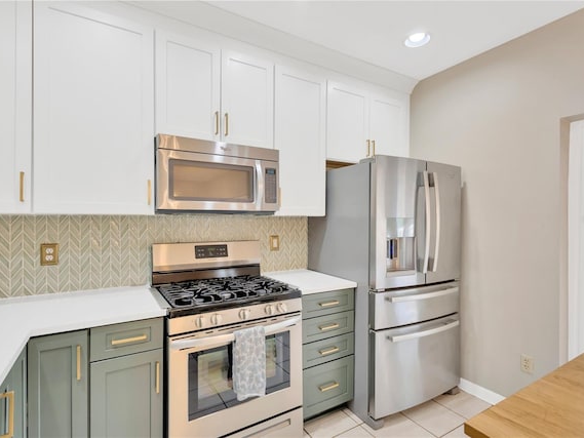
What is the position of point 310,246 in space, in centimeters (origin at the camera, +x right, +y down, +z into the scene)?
(16, 24, 276)

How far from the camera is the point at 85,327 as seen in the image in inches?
54.6

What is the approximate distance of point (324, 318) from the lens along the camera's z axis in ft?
6.96

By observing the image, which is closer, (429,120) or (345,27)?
(345,27)

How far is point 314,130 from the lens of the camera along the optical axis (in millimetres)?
2384

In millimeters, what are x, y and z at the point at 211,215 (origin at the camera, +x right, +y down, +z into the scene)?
(-587, -22, 2323)

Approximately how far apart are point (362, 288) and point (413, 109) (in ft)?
5.83

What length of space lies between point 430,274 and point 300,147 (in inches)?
51.4

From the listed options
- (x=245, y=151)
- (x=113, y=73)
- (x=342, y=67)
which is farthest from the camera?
(x=342, y=67)

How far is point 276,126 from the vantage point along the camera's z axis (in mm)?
2214

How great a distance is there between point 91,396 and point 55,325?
364mm

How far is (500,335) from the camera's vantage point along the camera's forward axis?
90.7 inches

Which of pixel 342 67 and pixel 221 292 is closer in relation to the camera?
pixel 221 292

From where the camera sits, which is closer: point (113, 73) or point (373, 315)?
point (113, 73)

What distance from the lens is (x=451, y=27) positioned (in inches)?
81.1

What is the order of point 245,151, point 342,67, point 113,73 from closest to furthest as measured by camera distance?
1. point 113,73
2. point 245,151
3. point 342,67

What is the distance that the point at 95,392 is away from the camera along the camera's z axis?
4.66 feet

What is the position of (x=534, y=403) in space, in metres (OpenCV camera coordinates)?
(0.65, 0.50, 0.86)

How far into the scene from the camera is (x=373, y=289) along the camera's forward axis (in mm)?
2089

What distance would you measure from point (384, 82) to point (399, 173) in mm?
1036

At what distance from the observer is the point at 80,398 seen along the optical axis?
1.39 m

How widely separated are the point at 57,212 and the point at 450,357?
8.90 ft

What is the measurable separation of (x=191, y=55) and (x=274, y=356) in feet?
6.12
